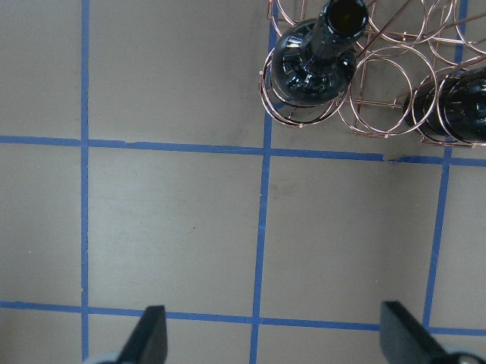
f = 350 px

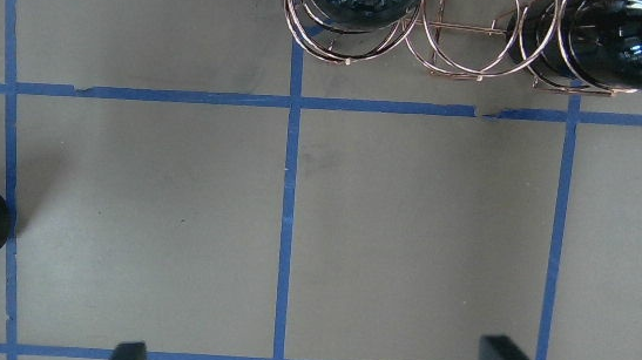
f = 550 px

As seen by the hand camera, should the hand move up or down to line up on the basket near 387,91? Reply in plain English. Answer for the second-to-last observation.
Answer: Camera frame says up.
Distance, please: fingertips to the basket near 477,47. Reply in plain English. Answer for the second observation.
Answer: My estimate: 37.1 centimeters.
